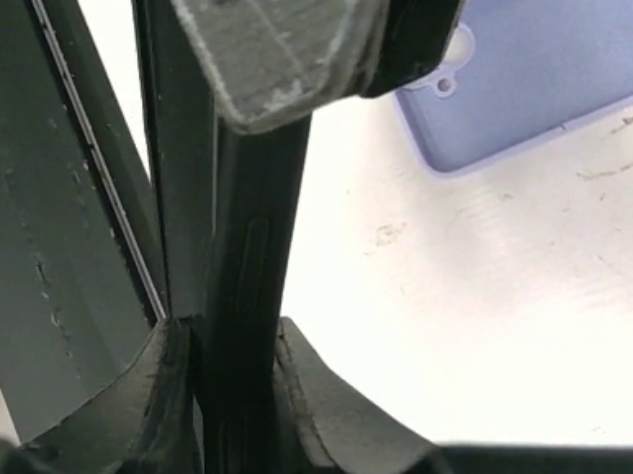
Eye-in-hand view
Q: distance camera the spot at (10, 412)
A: 39.9 cm
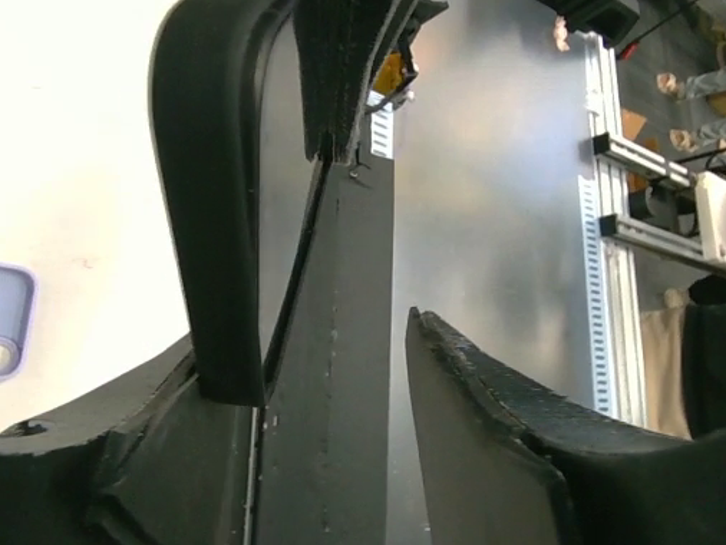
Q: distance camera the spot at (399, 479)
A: 51.7 cm
